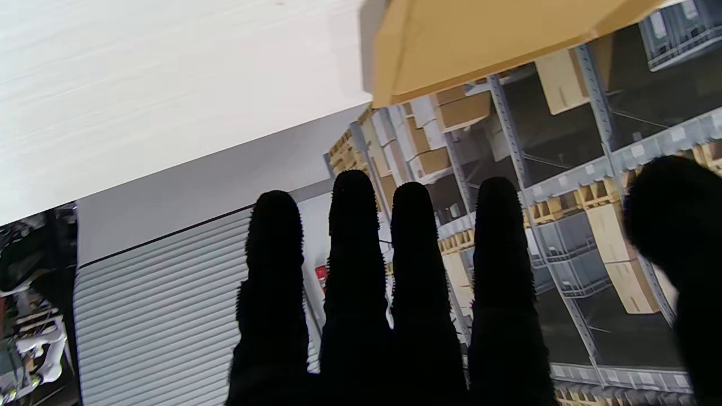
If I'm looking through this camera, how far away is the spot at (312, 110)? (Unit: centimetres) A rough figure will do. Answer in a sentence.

The camera is separated from the spot at (312, 110) by 37 cm.

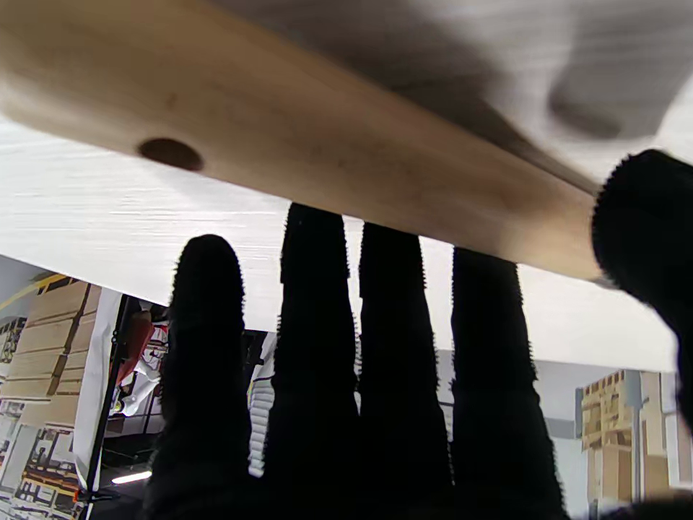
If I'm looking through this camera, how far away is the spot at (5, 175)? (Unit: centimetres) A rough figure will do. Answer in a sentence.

The camera is separated from the spot at (5, 175) by 15 cm.

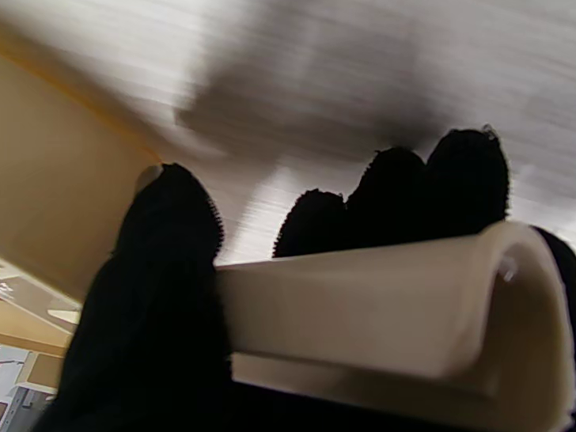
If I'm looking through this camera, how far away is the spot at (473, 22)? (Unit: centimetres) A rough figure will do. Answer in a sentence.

The camera is separated from the spot at (473, 22) by 8 cm.

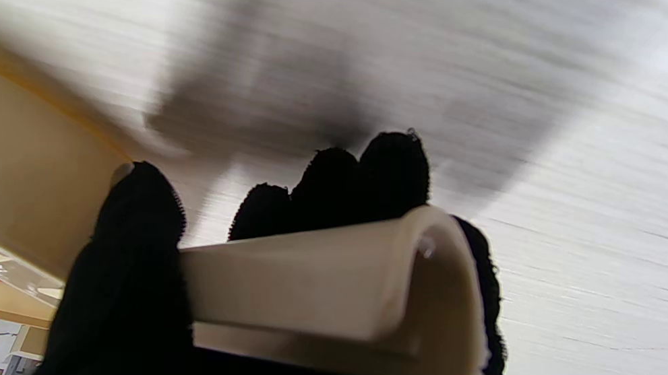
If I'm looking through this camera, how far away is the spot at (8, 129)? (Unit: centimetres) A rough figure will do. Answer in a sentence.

The camera is separated from the spot at (8, 129) by 10 cm.

